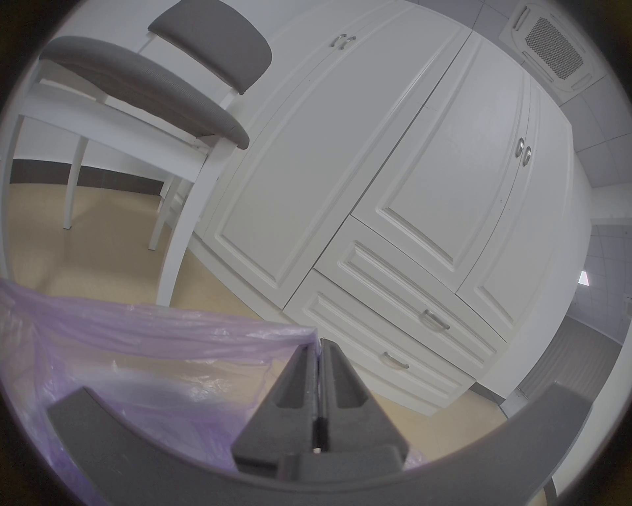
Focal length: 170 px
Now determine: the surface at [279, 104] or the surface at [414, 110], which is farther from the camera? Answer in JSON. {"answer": "surface at [279, 104]"}
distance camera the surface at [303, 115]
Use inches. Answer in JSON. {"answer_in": 17.9}
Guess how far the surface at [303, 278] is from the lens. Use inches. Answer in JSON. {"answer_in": 19.9}
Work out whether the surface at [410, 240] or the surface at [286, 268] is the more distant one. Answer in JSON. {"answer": "surface at [286, 268]"}
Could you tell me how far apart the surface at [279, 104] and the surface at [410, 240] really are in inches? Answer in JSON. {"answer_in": 24.1}
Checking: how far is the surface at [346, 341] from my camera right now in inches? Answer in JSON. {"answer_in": 19.6}
